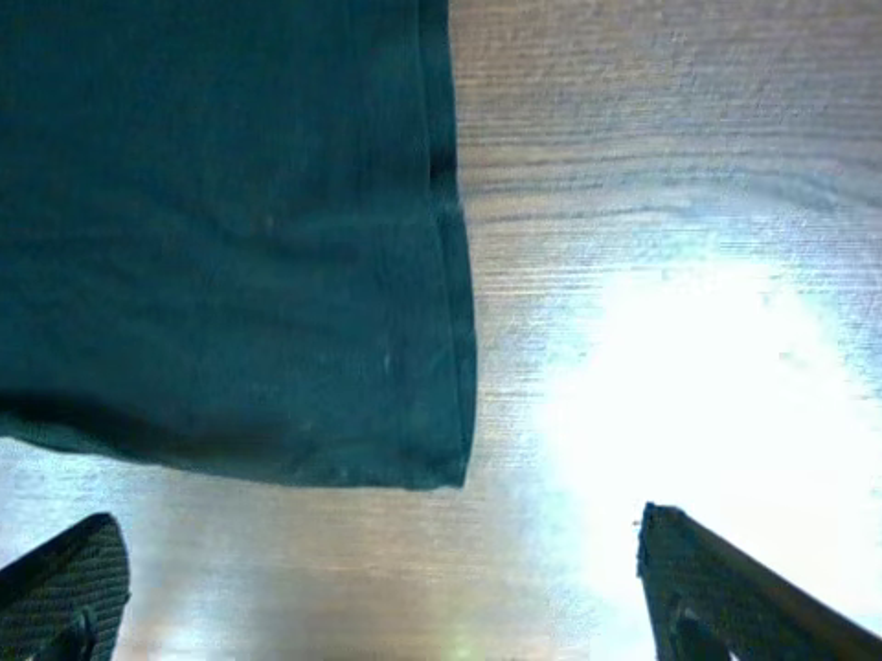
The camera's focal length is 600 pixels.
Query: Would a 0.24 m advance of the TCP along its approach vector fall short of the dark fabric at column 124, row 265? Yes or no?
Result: no
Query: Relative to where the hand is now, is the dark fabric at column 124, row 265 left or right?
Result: left
